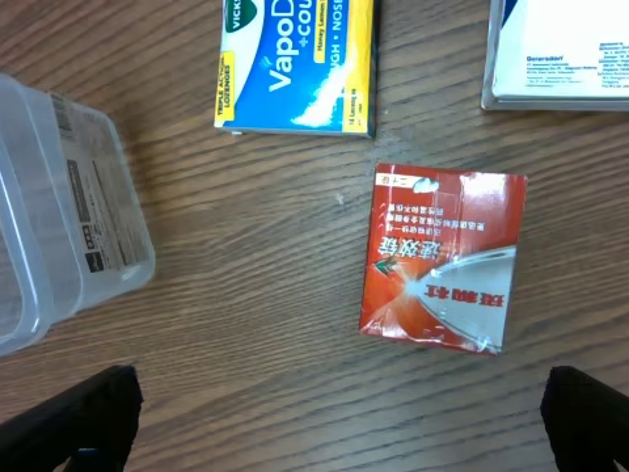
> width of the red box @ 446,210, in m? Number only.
0.068
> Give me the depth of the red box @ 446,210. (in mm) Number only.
202
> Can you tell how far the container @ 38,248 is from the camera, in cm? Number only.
17.1
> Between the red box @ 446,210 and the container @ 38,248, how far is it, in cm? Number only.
17.6
